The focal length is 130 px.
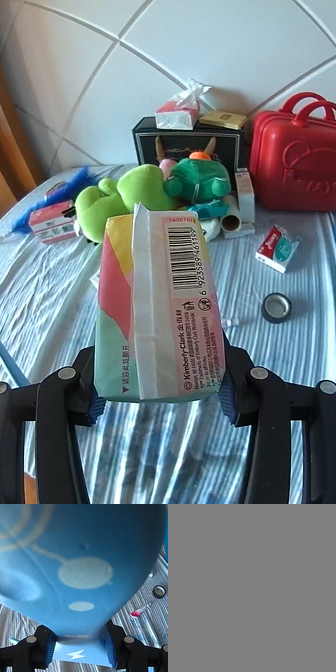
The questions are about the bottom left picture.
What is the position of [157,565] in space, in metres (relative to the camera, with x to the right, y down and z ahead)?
(0.360, -0.104, 0.581)

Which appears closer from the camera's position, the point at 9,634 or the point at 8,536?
the point at 8,536

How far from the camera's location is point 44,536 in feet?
0.127

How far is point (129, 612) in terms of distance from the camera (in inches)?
17.23

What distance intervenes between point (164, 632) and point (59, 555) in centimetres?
47.2

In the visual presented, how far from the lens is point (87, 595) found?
5.9cm

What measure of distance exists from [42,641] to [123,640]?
0.052m

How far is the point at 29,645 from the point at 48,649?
0.043 feet

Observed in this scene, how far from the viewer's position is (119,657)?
0.069 meters

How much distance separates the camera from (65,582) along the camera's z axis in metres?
0.052

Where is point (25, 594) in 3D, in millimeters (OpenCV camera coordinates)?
(-26, 3, 57)

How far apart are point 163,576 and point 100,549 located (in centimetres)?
61.4

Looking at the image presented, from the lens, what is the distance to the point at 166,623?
399 millimetres

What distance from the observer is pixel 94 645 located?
101 mm

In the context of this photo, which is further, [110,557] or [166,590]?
[166,590]

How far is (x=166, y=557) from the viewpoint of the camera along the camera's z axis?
0.568 metres

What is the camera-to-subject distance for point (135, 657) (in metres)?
0.064

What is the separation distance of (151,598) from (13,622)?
20.40 inches

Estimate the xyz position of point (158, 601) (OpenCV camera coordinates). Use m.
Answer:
(0.286, 0.054, 0.460)

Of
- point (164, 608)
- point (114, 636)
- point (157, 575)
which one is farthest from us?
point (157, 575)

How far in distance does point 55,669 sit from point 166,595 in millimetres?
483

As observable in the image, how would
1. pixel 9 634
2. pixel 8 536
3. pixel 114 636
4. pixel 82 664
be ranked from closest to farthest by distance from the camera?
pixel 8 536 < pixel 114 636 < pixel 82 664 < pixel 9 634

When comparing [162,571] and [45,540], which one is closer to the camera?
[45,540]
